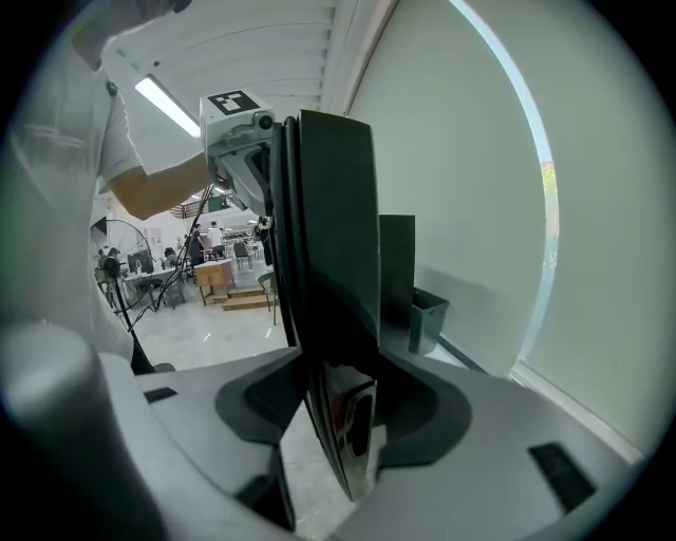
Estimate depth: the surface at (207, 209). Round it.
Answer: 5.7 m
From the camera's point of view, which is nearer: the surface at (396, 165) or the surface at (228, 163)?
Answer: the surface at (228, 163)
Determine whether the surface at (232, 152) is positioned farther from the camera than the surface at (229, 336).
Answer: no
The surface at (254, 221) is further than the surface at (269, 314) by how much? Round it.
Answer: 3.3 m
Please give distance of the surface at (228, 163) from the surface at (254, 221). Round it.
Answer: 6.5 m
